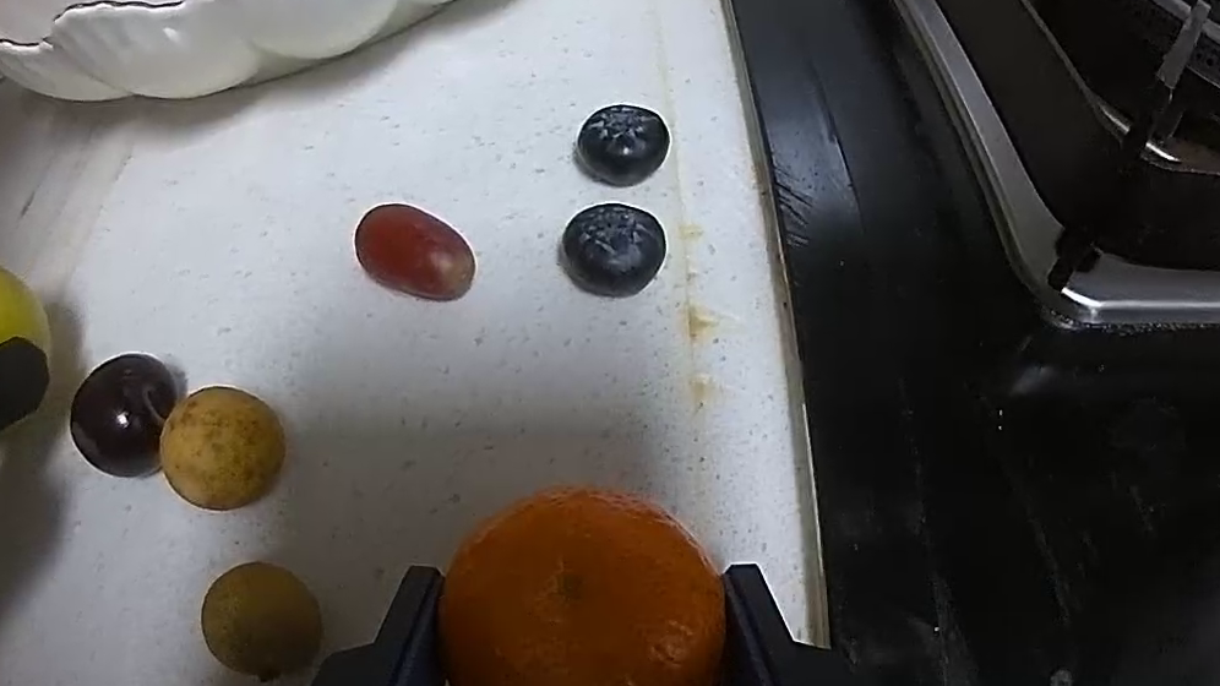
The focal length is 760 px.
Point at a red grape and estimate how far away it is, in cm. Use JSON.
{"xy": [415, 250], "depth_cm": 16.3}
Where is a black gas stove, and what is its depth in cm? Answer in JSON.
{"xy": [1185, 54], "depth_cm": 10.0}
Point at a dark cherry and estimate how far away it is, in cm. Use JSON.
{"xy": [121, 415], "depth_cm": 14.3}
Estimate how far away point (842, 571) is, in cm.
12.5
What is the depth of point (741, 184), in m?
0.178
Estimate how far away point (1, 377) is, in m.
0.135
